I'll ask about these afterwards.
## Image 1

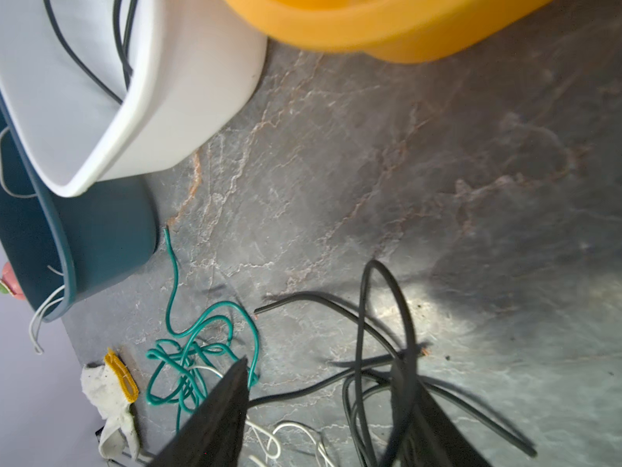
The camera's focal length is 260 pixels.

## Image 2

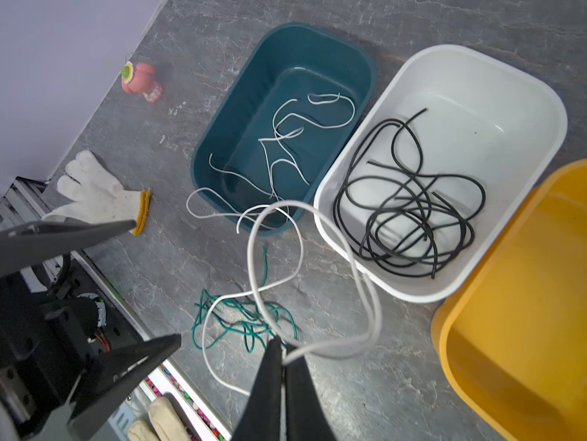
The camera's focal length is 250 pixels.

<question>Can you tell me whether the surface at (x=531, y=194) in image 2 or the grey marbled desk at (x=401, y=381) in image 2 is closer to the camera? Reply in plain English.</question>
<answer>For the surface at (x=531, y=194) in image 2 versus the grey marbled desk at (x=401, y=381) in image 2, closer to the camera is the surface at (x=531, y=194) in image 2.</answer>
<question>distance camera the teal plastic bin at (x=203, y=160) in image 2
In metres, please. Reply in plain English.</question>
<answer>The teal plastic bin at (x=203, y=160) in image 2 appears at a camera distance of 0.33m.</answer>
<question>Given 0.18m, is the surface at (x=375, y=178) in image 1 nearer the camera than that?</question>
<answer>yes</answer>
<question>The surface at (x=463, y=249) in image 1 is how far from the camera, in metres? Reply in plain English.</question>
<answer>The surface at (x=463, y=249) in image 1 is at a depth of 0.10m.</answer>
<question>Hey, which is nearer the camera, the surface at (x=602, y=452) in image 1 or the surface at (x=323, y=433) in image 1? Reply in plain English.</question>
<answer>From the camera's viewpoint, the closer of the surface at (x=602, y=452) in image 1 and the surface at (x=323, y=433) in image 1 is the surface at (x=602, y=452) in image 1.</answer>
